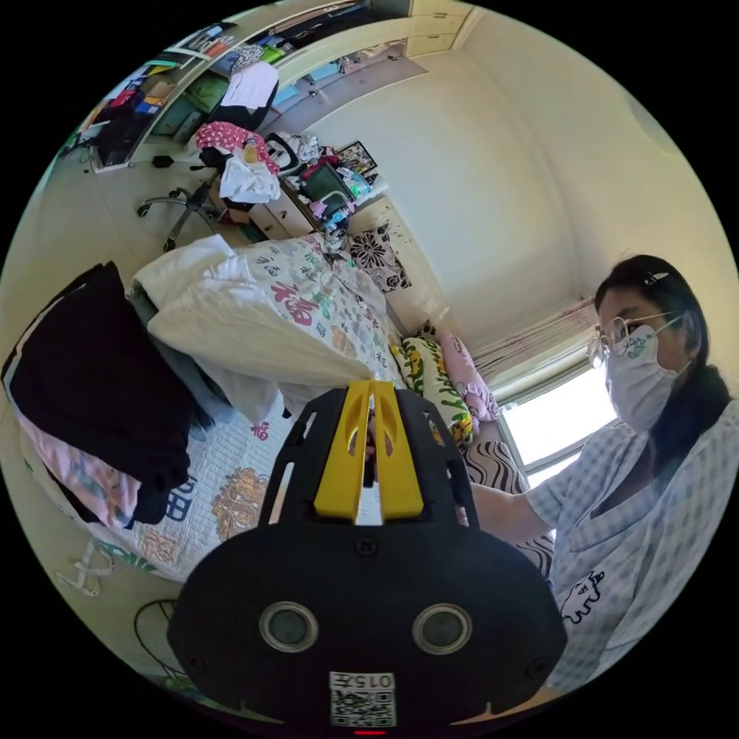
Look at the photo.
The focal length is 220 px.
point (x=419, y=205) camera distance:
1.547 meters
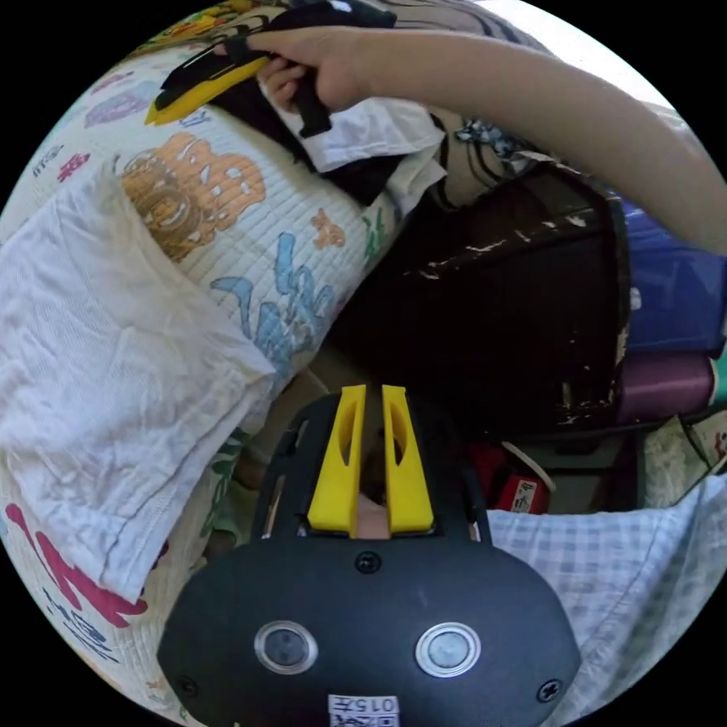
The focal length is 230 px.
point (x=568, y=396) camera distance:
0.390 meters
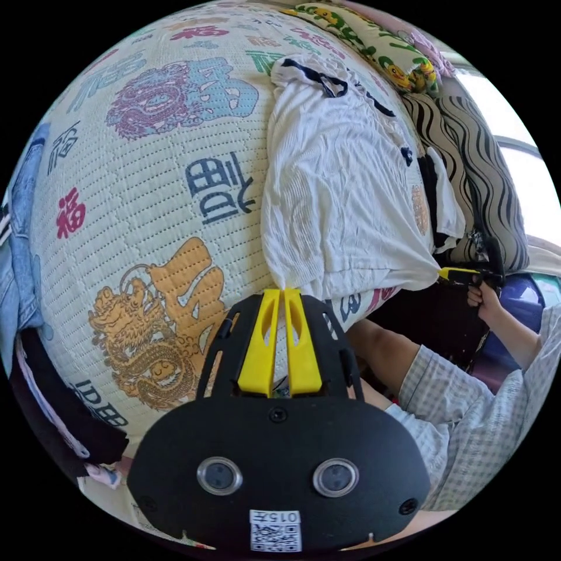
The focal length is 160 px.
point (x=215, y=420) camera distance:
0.042 meters
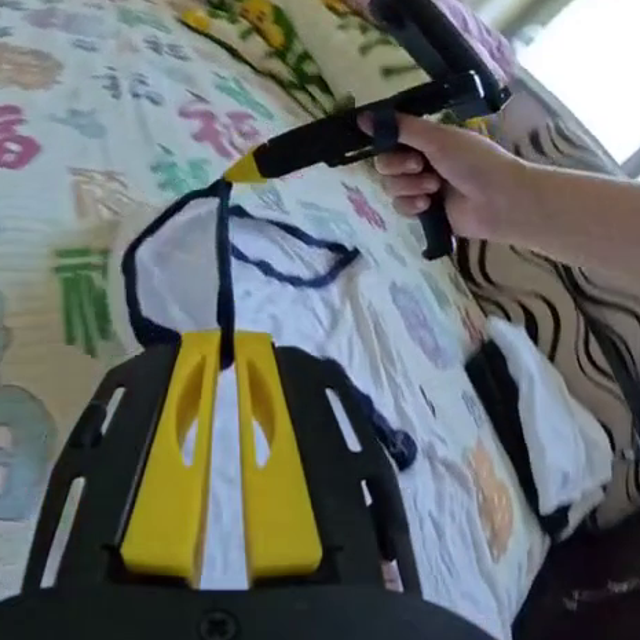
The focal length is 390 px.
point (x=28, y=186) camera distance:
0.253 meters
